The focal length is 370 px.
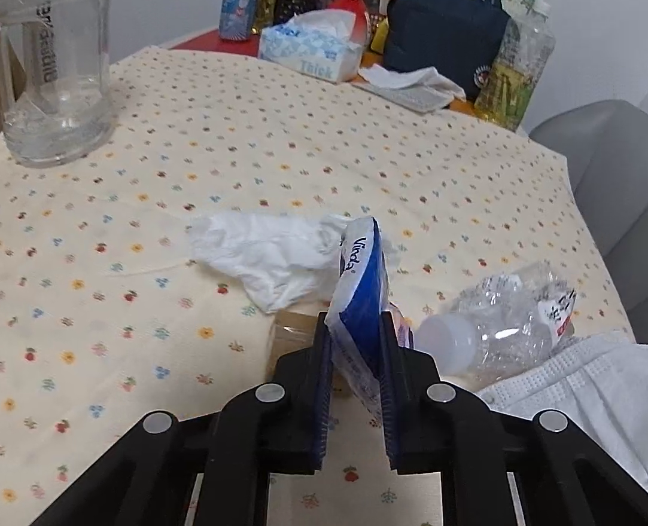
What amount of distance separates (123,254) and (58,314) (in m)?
0.06

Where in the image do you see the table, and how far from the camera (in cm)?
(52, 219), 21.6 cm

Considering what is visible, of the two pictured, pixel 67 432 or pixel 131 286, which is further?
pixel 131 286

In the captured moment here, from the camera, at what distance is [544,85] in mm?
808

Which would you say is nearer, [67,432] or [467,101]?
[67,432]

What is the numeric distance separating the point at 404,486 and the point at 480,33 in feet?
2.12

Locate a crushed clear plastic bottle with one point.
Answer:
(501, 326)

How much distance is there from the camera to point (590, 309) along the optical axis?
262mm

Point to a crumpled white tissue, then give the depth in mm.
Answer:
(268, 254), 203 mm

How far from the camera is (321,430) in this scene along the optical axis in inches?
2.92

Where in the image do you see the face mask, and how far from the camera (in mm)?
(591, 398), 119 mm

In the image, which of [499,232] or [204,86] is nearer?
[499,232]

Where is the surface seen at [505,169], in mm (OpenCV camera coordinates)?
(226, -115, 410)

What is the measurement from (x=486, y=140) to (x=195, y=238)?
426 millimetres

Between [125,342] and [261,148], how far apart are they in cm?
21.8

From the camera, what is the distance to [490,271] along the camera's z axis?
0.27 metres

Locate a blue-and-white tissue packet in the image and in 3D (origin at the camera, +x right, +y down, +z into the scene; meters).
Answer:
(359, 278), at (0.011, 0.005, 0.113)

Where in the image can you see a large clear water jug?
(52,51)

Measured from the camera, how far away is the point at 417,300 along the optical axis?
0.775 ft

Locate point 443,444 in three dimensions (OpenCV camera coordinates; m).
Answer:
(0.024, 0.038, 0.066)

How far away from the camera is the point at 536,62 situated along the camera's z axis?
441 mm

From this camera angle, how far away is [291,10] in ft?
2.19

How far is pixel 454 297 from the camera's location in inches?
9.62
